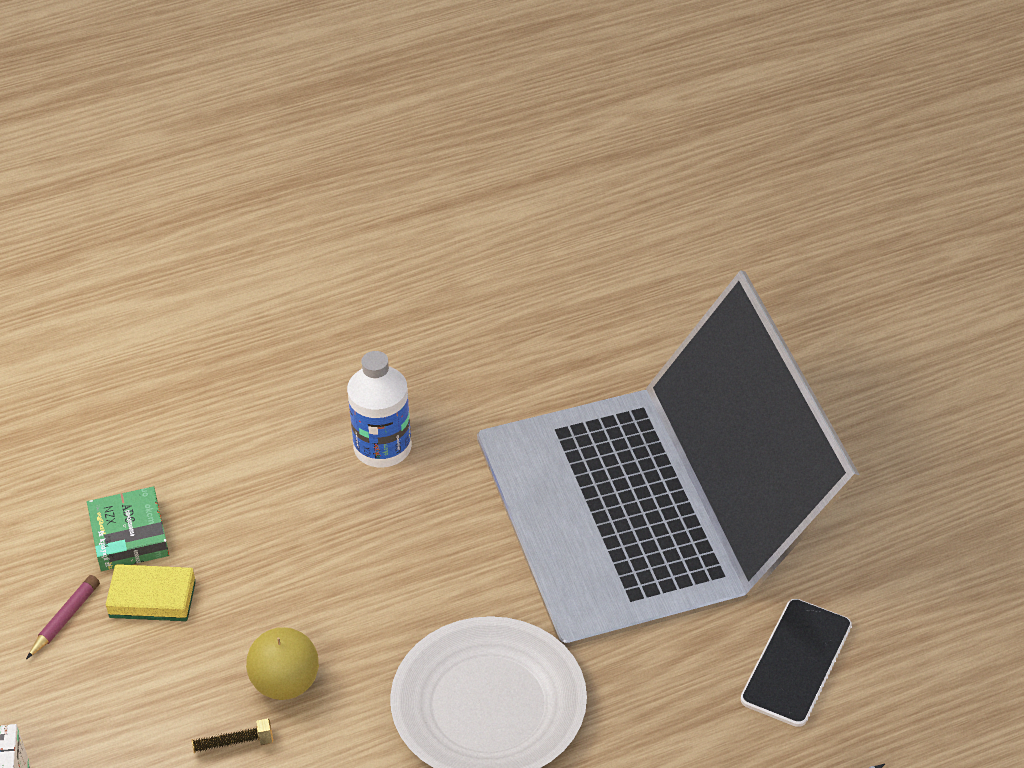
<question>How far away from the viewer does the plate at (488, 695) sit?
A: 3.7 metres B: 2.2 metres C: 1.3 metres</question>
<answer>B</answer>
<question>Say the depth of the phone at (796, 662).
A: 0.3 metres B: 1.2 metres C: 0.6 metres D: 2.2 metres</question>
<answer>D</answer>
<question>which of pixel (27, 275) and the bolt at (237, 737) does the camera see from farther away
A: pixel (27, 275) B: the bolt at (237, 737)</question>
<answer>A</answer>
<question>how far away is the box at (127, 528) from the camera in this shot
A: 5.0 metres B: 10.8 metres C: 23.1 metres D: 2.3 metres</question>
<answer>D</answer>
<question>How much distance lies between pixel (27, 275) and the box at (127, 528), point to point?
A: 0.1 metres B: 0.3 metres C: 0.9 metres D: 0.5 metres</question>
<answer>D</answer>
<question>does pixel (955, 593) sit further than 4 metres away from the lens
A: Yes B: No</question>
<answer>B</answer>
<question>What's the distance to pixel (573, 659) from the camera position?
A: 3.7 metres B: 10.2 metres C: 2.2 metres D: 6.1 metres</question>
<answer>C</answer>
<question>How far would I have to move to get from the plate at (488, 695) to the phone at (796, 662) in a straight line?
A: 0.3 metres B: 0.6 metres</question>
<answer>A</answer>
